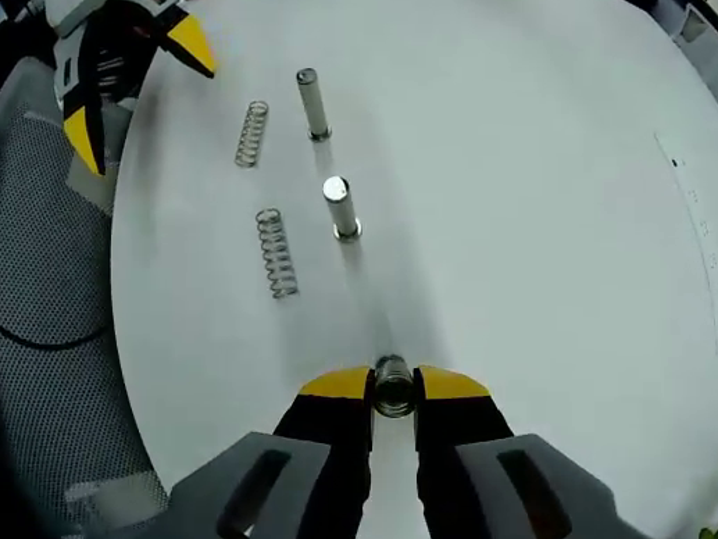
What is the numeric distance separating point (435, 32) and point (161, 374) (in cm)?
37.4

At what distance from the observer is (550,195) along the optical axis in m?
0.17

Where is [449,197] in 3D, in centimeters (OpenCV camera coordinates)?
(5.7, -4.5, 17.6)

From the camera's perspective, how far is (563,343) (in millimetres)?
153

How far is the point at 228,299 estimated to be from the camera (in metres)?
0.17

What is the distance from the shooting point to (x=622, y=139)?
181 millimetres

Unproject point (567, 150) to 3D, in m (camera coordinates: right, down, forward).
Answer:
(0.168, -0.094, 0.180)

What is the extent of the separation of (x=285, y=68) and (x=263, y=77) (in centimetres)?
2.1

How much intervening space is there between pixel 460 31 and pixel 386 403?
324 millimetres

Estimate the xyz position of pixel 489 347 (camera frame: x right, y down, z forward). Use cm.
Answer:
(7.5, 4.7, 15.6)

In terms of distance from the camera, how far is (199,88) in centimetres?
21.1

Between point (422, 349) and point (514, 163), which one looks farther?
point (514, 163)

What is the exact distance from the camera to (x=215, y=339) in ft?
0.55

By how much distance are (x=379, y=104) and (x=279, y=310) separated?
16.0cm

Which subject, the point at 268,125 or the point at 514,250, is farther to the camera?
the point at 268,125

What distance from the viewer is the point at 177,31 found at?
10.7 cm

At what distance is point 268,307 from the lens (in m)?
0.17

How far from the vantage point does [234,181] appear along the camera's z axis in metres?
0.19

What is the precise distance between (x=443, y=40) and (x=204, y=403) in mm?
356

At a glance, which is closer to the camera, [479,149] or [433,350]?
[433,350]

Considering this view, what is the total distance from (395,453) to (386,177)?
0.17 meters
